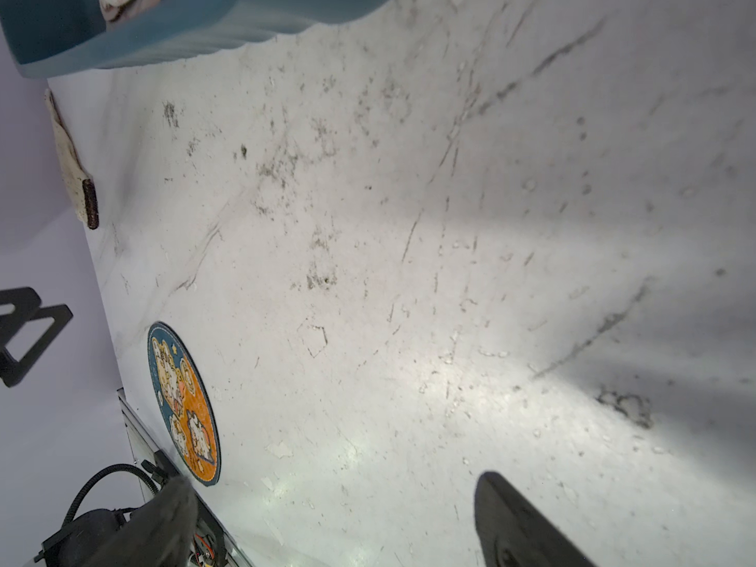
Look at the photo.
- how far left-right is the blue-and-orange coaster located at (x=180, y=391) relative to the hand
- 0.170 m to the left
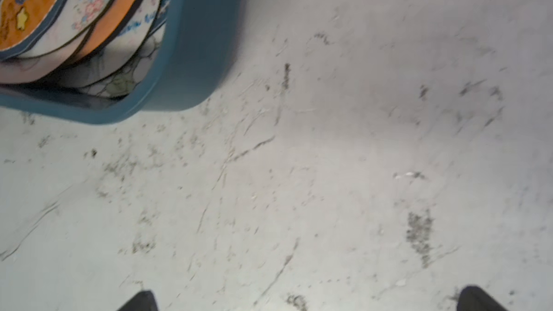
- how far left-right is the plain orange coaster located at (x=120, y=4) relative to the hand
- 0.134 m to the left
